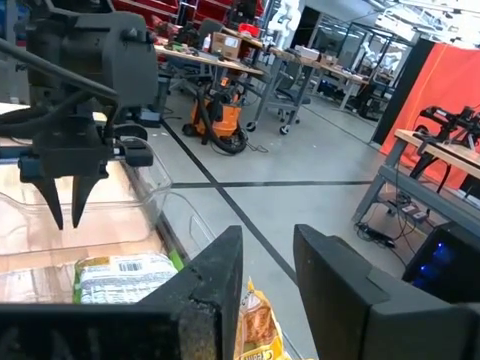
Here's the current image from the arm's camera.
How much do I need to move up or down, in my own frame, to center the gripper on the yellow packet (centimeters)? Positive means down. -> 17.6
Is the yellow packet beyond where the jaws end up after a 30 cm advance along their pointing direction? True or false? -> false
